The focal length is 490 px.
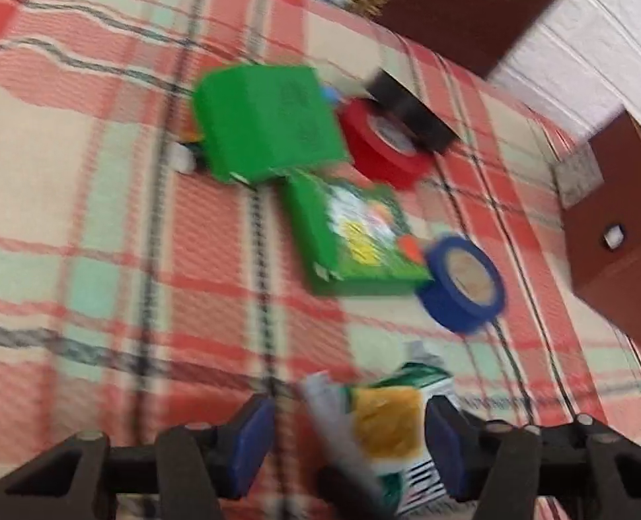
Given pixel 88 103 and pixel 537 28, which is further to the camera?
pixel 537 28

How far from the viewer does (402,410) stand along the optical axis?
15.6 cm

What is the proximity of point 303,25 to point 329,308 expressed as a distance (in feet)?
0.83

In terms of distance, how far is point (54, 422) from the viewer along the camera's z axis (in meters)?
0.13

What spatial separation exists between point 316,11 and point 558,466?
40.7cm

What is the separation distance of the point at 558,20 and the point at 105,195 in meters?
0.55

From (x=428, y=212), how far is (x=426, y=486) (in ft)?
0.62

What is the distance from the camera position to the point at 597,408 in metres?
0.28

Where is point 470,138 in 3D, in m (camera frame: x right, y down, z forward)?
(0.127, -0.105, 0.400)

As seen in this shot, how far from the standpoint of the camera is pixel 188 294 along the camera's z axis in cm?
18.3

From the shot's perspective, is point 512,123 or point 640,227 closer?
point 640,227

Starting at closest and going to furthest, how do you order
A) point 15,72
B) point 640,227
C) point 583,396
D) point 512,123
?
point 15,72, point 583,396, point 640,227, point 512,123

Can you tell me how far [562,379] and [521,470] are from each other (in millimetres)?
242

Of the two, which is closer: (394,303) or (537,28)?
(394,303)

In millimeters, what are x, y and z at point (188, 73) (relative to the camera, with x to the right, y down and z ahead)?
(-75, -105, 258)

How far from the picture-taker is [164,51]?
0.26 meters

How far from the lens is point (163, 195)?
0.669 feet

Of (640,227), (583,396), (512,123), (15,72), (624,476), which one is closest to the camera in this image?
(624,476)

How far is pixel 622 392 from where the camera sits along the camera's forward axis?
1.017ft

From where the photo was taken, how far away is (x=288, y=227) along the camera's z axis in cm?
23.1

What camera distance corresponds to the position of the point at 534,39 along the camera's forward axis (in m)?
0.52

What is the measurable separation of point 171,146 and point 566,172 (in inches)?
14.81

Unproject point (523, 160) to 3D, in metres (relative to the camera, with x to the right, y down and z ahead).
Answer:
(0.190, -0.097, 0.434)
